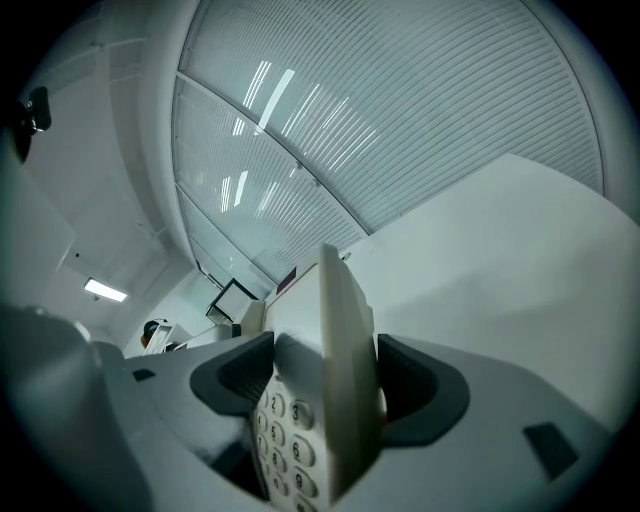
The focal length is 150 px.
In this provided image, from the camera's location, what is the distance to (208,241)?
1713 mm

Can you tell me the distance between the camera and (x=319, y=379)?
6.2 centimetres

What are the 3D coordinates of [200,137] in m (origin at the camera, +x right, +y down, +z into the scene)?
(-0.790, -0.773, 0.676)

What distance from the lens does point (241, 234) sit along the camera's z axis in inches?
46.43

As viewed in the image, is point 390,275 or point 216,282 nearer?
point 390,275

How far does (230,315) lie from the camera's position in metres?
1.517

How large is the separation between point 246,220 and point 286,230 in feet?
1.208

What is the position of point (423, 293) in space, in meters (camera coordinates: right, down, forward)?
(0.197, 0.073, 0.255)

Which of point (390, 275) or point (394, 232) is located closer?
point (390, 275)

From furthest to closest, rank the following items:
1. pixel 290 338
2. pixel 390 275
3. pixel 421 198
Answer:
pixel 421 198, pixel 390 275, pixel 290 338

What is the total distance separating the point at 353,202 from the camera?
2.031 feet

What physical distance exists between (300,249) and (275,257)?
0.313 metres

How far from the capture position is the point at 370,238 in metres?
0.636

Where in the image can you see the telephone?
(320, 391)

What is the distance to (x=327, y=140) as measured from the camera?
48.6cm

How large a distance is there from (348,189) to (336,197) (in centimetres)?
6.4

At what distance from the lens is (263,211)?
2.881ft

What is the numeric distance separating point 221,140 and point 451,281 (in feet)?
3.750
